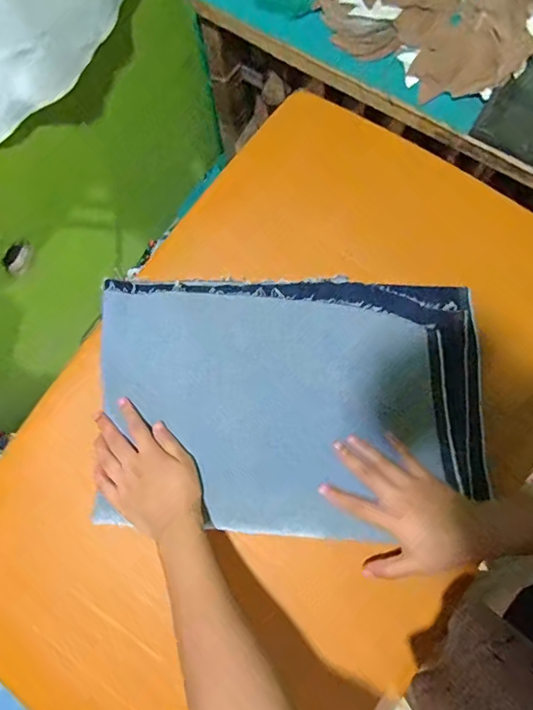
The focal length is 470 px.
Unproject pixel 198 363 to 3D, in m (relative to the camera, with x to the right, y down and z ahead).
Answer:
(-0.075, 0.010, 0.518)

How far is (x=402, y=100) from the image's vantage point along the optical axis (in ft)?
2.315

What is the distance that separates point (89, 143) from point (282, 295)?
61.6 cm

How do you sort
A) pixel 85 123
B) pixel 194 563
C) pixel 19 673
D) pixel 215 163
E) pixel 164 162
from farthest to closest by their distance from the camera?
pixel 215 163
pixel 164 162
pixel 85 123
pixel 19 673
pixel 194 563

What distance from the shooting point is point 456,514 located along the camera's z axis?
1.426ft

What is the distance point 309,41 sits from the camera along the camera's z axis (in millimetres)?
713

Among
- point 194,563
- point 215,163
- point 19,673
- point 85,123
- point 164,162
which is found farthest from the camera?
point 215,163

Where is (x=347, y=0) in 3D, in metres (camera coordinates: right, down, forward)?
(0.122, -0.530, 0.701)

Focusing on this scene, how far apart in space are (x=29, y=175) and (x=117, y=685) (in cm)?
78.8

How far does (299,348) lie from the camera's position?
51.8 centimetres

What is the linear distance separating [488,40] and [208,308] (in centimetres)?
56.8

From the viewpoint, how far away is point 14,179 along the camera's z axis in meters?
0.809

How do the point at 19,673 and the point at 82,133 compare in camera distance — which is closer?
the point at 19,673

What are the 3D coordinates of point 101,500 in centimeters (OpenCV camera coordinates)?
(-17.3, 15.3, 49.2)

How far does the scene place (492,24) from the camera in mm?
668

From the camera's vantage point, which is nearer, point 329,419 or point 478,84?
point 329,419

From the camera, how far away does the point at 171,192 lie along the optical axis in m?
1.147

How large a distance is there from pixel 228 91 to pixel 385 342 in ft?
2.442

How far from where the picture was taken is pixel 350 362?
513 mm

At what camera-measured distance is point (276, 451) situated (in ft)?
1.662

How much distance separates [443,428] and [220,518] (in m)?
0.251

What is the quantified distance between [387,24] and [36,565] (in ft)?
2.801

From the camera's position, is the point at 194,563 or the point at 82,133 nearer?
the point at 194,563
